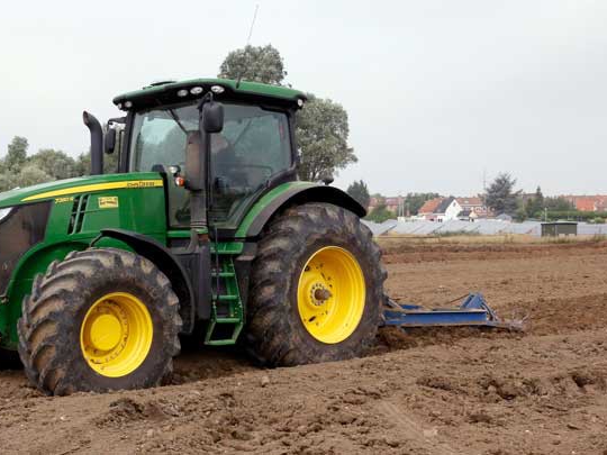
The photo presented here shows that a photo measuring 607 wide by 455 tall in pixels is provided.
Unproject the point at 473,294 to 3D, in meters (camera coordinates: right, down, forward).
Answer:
(1.93, 0.77, 9.11)

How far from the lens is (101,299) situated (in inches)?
223

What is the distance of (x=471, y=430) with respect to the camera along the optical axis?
482cm

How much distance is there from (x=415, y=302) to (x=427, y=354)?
16.7 ft

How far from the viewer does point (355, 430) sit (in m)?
4.72

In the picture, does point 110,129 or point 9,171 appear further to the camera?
point 9,171

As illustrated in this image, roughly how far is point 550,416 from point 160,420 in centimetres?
251

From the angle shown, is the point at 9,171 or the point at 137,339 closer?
the point at 137,339

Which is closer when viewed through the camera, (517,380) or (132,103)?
(517,380)

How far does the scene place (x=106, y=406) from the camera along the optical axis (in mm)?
4996

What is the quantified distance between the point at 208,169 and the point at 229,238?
2.11 feet

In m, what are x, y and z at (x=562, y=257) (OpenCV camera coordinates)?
(7.41, 0.87, 23.06)

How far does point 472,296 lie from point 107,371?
4.72 meters

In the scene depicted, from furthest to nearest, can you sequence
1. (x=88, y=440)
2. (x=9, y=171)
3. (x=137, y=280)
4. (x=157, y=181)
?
(x=9, y=171) > (x=157, y=181) > (x=137, y=280) > (x=88, y=440)

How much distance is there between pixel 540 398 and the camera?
18.8 ft

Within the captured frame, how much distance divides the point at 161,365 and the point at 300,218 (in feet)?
6.34

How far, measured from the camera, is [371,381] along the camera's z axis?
6.00 m

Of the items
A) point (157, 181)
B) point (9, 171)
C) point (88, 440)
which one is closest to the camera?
point (88, 440)

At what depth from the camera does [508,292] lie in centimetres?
1377

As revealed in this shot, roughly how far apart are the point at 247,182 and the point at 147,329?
1908mm

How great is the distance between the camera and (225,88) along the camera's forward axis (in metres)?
7.00

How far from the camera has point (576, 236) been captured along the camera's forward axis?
3832 cm

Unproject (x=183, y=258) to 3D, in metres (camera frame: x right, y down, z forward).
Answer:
(-1.01, 0.26, 6.65)
